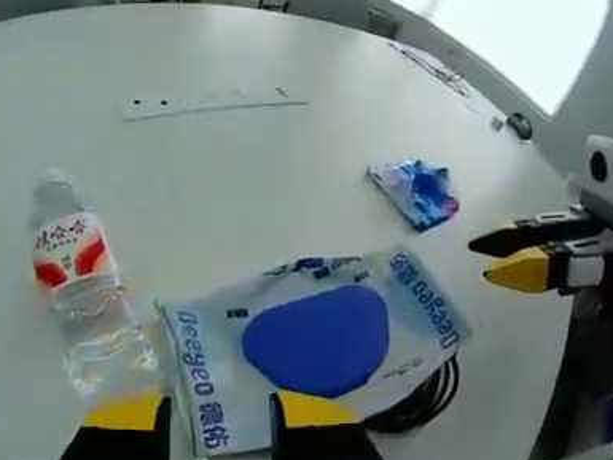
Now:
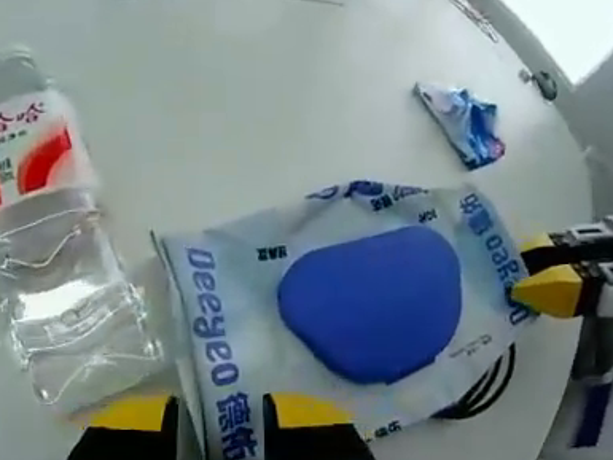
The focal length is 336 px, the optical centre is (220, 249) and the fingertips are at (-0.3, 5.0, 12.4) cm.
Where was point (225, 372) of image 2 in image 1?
[204, 387]
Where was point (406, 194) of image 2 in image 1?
[342, 264]
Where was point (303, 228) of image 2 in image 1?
[262, 294]
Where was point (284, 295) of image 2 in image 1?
[246, 340]
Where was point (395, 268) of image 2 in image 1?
[329, 314]
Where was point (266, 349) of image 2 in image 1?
[233, 374]
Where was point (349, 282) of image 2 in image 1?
[292, 327]
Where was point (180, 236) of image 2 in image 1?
[174, 303]
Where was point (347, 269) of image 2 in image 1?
[291, 318]
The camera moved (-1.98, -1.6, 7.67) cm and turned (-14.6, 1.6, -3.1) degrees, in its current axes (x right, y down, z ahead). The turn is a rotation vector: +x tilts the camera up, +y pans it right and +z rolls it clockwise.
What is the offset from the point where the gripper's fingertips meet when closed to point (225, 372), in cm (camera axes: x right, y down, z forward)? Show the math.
Match in image 1: (204, 387)
Lens distortion: too large to triangulate
Estimated depth: about 12.4 cm
Right of the camera: about 0.2 cm
Down from the camera: about 4.8 cm
Offset = (right, down, depth) - fingertips = (0.2, 4.8, 12.4) - (-0.3, 5.0, 12.4) = (0.5, -0.2, 0.0) cm
Between the fingers? yes
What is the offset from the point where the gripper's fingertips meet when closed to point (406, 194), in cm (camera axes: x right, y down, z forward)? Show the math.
Match in image 1: (342, 264)
Lens distortion: too large to triangulate
Estimated depth: about 17.9 cm
Right of the camera: about 11.3 cm
Down from the camera: about -3.3 cm
Offset = (right, down, depth) - fingertips = (11.3, -3.3, 17.9) - (-0.3, 5.0, 12.4) = (11.6, -8.3, 5.5) cm
Between the fingers? no
